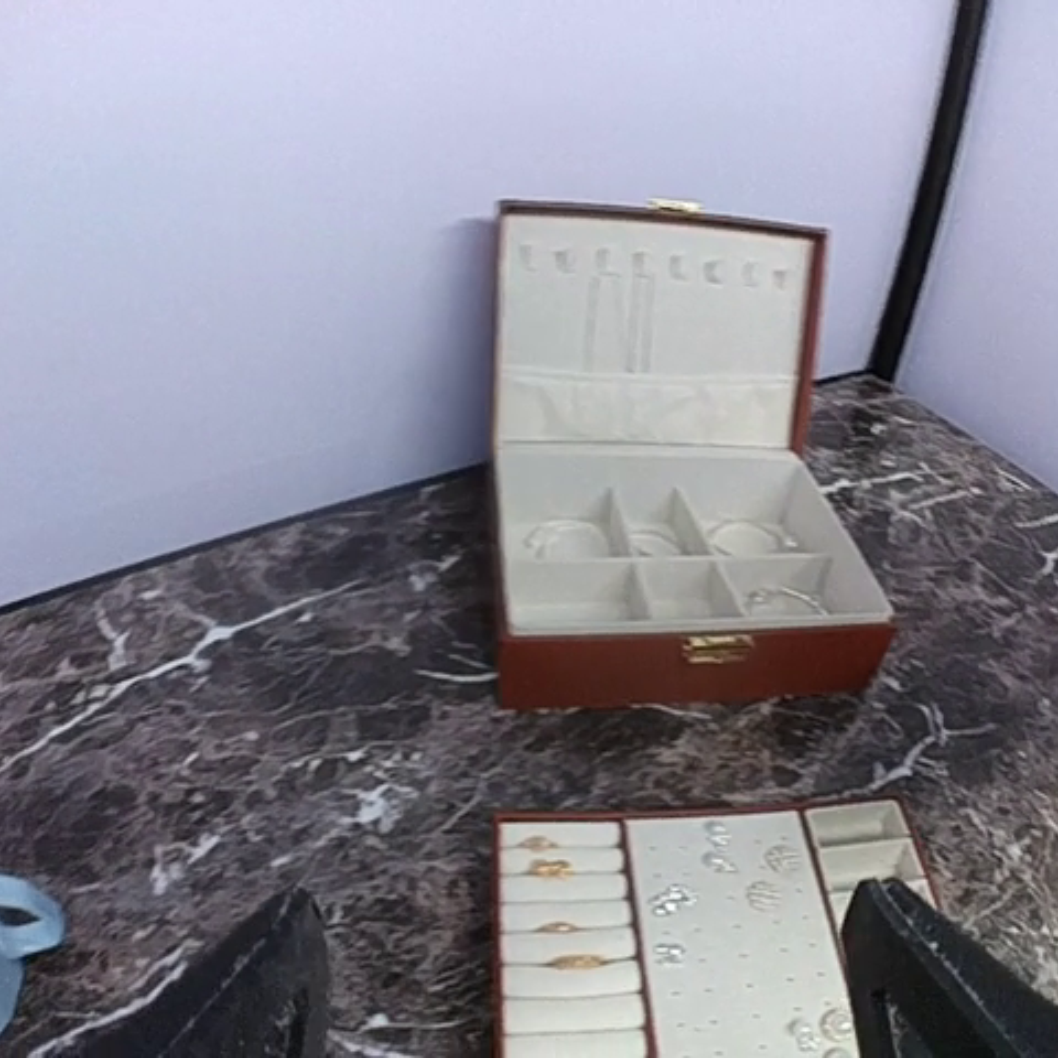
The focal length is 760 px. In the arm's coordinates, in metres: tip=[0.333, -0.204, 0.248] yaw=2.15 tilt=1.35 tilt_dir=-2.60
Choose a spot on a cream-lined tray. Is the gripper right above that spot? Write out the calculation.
Cream-lined tray: at (671, 935)
Going straight down, the gripper lands: below the image
Offset right in the image ≈ 0.063 m
Offset up in the image ≈ 0.089 m
Image right, in the arm's axes = (cos(yaw), sin(yaw)) = (cos(2.15), sin(2.15)) = (-0.547, 0.837)
Image up, in the arm's axes = (-sin(yaw), cos(yaw)) = (-0.837, -0.547)
Move = offset right * image right + offset up * image up = 0.063 * (-0.547, 0.837) + 0.089 * (-0.837, -0.547) = (-0.109, 0.004) m
New position = tip + move = (0.333, -0.204) + (-0.109, 0.004) = (0.224, -0.200) m
Distance to move = sqrt((-0.109)^2 + 0.004^2) = 0.109 m
Lined up (within 0.02 m)? 0.109 >= 0.02, so no
